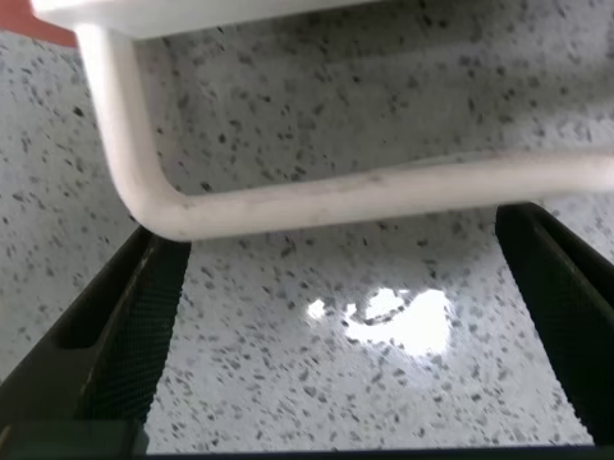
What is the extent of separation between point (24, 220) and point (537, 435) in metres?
0.202

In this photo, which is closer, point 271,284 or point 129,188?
point 129,188

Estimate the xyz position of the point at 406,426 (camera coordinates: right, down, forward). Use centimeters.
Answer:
(3.7, 7.4, 15.4)

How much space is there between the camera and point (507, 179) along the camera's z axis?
0.281 feet

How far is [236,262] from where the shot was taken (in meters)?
0.143

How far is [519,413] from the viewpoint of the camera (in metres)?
0.150

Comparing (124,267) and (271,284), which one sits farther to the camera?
(271,284)

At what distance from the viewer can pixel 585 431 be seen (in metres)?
0.150

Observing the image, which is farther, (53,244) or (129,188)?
(53,244)

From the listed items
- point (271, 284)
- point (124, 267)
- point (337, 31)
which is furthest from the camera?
point (271, 284)

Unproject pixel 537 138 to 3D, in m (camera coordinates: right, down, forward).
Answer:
(0.072, -0.028, 0.127)

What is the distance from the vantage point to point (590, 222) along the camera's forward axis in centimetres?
13.2

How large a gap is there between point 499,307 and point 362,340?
48 mm

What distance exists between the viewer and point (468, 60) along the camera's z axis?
12.3cm

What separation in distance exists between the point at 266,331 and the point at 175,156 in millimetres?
68

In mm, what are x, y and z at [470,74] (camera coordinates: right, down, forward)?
(49, -47, 124)

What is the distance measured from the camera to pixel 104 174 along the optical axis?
0.139m

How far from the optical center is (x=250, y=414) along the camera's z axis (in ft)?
0.517

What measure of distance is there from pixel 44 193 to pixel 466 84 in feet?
0.472

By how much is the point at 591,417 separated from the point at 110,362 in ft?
0.299

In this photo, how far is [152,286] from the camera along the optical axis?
89mm

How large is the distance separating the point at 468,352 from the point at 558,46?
102 mm

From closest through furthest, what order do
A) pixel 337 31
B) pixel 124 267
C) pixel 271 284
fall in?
pixel 124 267
pixel 337 31
pixel 271 284
